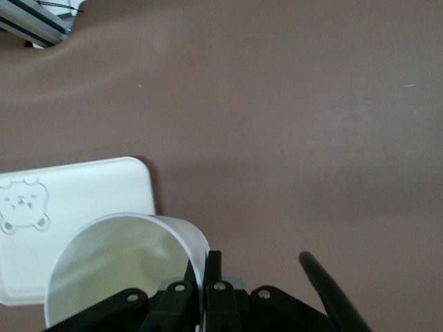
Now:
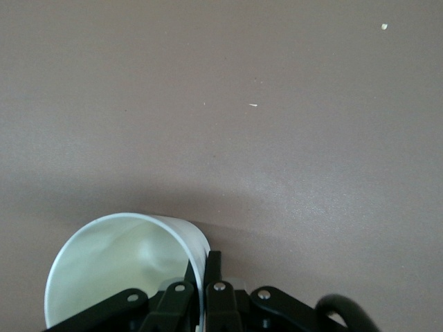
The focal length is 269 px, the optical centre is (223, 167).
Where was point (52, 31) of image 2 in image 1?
[274, 87]
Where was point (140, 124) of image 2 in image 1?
[351, 121]
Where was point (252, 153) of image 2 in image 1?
[422, 115]
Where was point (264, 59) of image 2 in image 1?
[411, 58]
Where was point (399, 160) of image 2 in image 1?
out of view
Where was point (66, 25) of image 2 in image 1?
[281, 81]
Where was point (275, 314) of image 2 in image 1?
on the gripper
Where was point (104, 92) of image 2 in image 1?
[321, 111]
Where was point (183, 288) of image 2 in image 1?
on the gripper
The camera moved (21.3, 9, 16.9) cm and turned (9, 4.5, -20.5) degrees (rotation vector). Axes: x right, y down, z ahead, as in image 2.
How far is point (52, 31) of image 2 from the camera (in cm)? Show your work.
Same point in image 1: (274, 87)
Lens distortion: small
Without the rotation = (274, 87) rotated by (-9, -4.5, 20.5) degrees = (268, 149)
Parallax in x = 268 − 52 = 216 px
Pixels from centre = 268 − 223 = 45 px
Depth = (focal length × move right − pixels from centre × move ahead) ÷ parallax = (269 × 21.3 − 45 × 16.9) ÷ 216 = (5729.7 − 760.5) ÷ 216 = 4969.2 ÷ 216 = 23.0 cm
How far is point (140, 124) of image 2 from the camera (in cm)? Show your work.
Same point in image 1: (351, 121)
Lens distortion: small
Without the rotation = (351, 121) rotated by (-9, -4.5, 20.5) degrees = (326, 206)
Parallax in x = 326 − 140 = 186 px
Pixels from centre = 326 − 223 = 103 px
Depth = (focal length × move right − pixels from centre × move ahead) ÷ parallax = (269 × 21.3 − 103 × 16.9) ÷ 186 = (5729.7 − 1740.7) ÷ 186 = 3989 ÷ 186 = 21.4 cm
